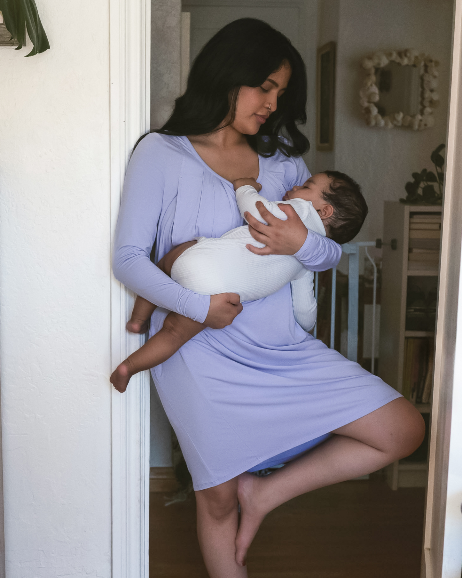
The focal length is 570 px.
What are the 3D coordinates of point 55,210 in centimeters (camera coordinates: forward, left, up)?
(157, 49, 22)

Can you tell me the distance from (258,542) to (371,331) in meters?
1.72

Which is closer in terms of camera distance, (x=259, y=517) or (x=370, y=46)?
(x=259, y=517)

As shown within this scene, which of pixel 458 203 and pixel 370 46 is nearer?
pixel 458 203

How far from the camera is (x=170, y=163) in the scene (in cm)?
150

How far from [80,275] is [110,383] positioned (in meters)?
0.32

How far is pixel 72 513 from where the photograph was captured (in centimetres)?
167

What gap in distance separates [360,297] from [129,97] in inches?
93.1

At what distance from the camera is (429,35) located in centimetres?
350

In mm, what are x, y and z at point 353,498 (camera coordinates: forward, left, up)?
(2680, -578, -989)

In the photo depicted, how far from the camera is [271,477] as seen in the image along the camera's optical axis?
1.65 m

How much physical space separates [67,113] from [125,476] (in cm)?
105

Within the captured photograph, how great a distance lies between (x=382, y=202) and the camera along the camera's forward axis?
142 inches

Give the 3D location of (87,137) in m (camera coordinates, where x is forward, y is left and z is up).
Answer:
(1.54, 0.39, 0.41)

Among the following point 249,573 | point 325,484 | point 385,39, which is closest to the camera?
point 325,484

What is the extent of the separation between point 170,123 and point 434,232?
1.64 meters

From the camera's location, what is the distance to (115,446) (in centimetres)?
166

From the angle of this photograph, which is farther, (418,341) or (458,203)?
(418,341)

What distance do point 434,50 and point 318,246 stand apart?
2.64m

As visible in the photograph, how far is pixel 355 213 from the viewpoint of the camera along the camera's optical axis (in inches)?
64.2

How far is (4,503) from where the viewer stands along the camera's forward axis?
5.43ft

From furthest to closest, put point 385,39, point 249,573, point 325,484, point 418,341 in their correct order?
point 385,39, point 418,341, point 249,573, point 325,484

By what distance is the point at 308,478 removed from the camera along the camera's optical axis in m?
1.60
